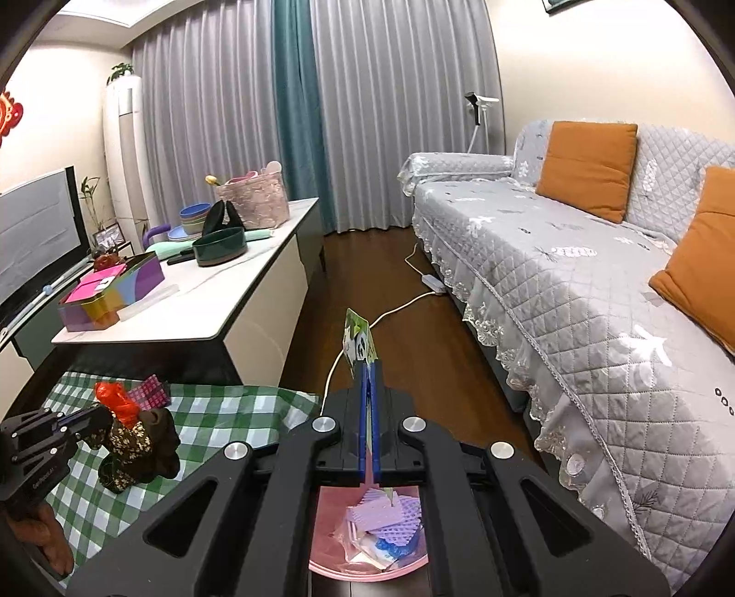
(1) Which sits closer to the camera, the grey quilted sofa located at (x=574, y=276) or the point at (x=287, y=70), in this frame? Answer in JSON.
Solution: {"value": "grey quilted sofa located at (x=574, y=276)"}
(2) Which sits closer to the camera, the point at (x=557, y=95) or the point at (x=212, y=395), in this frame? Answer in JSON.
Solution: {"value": "point at (x=212, y=395)"}
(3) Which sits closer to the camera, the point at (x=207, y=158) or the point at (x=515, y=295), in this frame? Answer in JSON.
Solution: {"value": "point at (x=515, y=295)"}
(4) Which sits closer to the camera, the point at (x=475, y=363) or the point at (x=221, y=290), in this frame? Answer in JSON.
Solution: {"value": "point at (x=221, y=290)"}
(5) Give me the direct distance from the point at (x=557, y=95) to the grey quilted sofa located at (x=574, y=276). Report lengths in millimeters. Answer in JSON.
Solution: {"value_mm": 1411}
